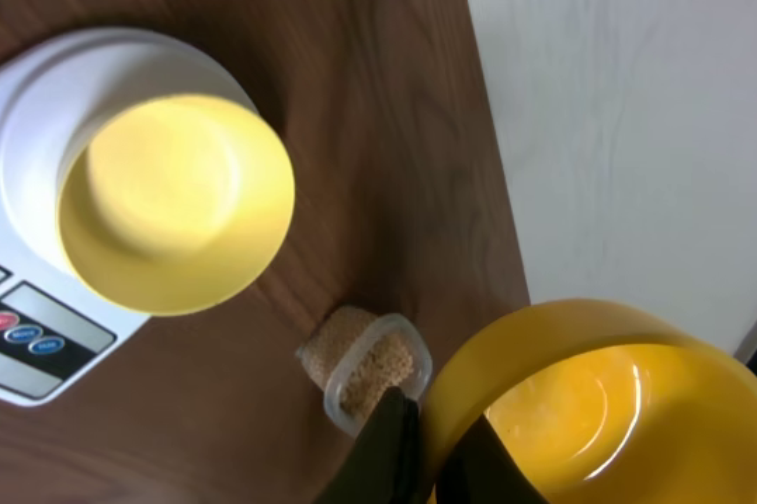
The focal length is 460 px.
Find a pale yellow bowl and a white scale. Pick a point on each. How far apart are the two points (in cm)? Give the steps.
Pale yellow bowl: pixel (177, 202), depth ≈ 27.0 cm
White scale: pixel (49, 327), depth ≈ 26.2 cm
Gap across the image ≈ 10.2 cm
Depth gap = 27.0 − 26.2 = 0.8 cm
Straight-line distance = √(gap across the image² + depth gap²) = √(10.2² + 0.8²) = 10.2 cm
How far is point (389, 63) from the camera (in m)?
0.411
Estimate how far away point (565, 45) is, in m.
0.438
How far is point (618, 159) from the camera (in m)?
0.515
